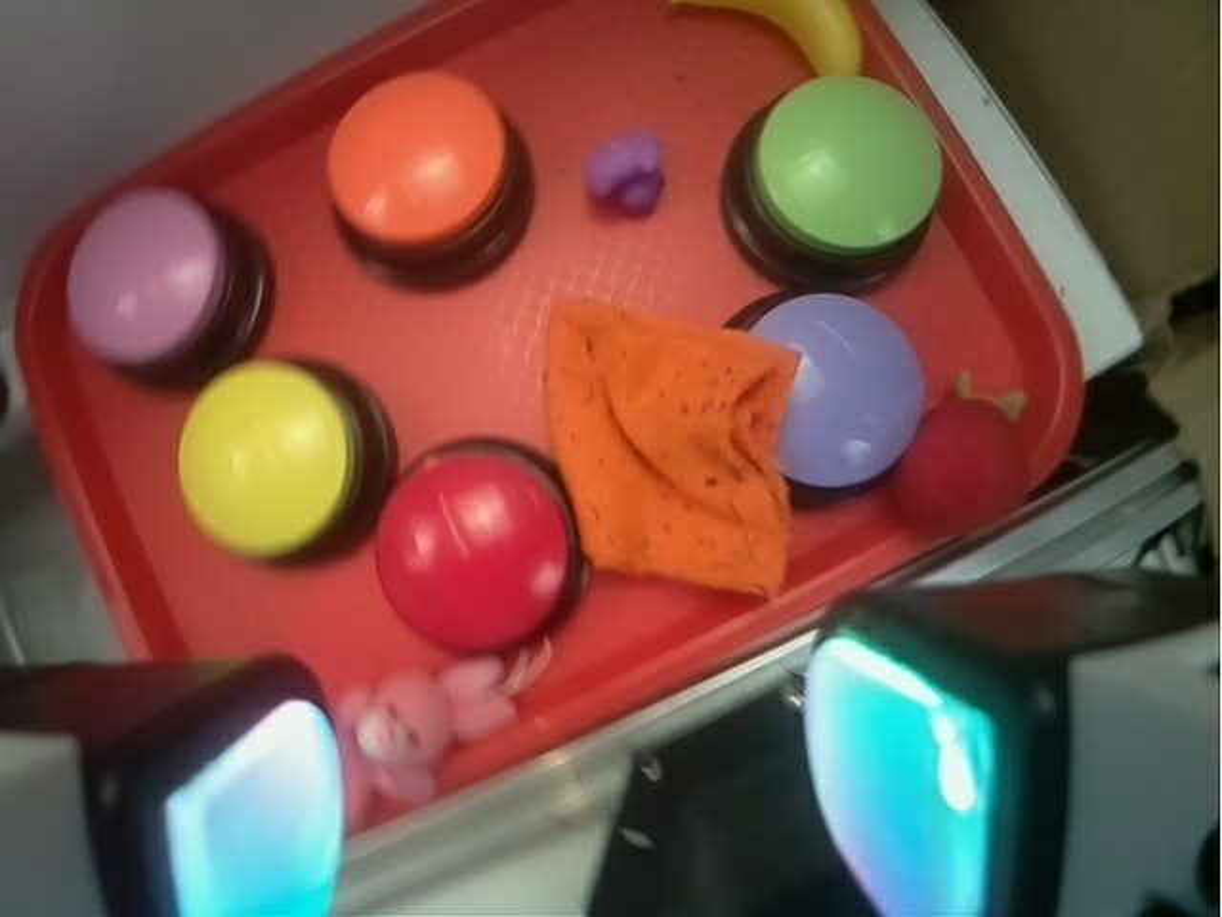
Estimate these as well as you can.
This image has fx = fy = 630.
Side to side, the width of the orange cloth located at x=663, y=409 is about 84 mm.
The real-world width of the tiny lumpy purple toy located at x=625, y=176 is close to 30 mm.
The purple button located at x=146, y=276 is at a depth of 252 mm.
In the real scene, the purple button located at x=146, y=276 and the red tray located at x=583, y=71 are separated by 210 mm, point to point.
